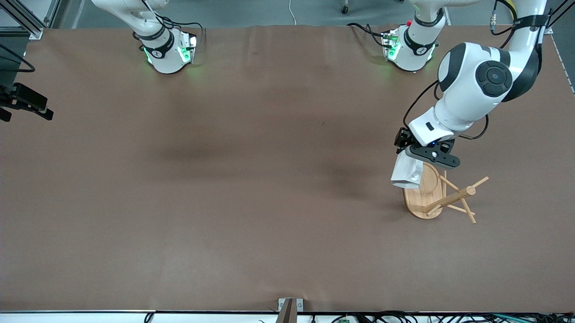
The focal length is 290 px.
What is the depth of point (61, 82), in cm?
129.4
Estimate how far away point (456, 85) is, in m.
0.584
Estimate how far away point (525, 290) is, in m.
0.965
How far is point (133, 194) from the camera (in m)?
1.111
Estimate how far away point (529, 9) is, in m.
0.587
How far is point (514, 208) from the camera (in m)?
1.061
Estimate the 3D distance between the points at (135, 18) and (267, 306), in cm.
109.8
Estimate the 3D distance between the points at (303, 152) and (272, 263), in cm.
42.8
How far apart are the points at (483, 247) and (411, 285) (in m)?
0.291
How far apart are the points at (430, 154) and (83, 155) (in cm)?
124.9
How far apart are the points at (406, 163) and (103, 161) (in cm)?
111.6
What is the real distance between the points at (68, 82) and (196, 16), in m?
1.542
